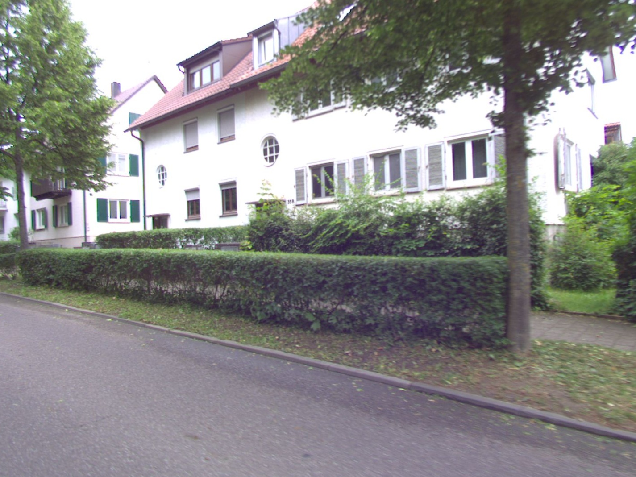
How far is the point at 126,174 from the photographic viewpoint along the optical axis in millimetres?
27268

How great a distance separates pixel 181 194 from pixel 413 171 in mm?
11226

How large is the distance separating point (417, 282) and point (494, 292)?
85 centimetres

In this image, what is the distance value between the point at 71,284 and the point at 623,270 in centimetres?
1206

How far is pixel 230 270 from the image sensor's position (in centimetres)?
720

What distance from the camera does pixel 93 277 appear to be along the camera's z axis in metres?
10.5

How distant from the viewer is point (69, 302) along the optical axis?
10185 mm

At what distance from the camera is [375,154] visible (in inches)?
511

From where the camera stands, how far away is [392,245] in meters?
8.99

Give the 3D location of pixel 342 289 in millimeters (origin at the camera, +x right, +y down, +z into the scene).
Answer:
(314, 651, 5844)

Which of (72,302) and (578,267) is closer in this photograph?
(578,267)

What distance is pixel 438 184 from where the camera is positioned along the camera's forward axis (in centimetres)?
1165

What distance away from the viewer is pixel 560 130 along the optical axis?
11.0 meters

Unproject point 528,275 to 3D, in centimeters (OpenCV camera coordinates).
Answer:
(210, 36, 451)

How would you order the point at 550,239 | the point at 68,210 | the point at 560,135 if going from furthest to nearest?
1. the point at 68,210
2. the point at 560,135
3. the point at 550,239

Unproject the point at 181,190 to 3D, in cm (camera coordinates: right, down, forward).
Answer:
(-598, -205, 1935)

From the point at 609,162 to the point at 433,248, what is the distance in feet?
32.7

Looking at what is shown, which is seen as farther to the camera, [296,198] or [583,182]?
[296,198]

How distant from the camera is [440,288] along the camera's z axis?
5.08 metres

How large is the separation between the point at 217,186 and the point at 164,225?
4590 millimetres

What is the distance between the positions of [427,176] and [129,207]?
21.3 m

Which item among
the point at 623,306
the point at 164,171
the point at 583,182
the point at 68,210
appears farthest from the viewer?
the point at 68,210

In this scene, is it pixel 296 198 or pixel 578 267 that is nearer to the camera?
pixel 578 267
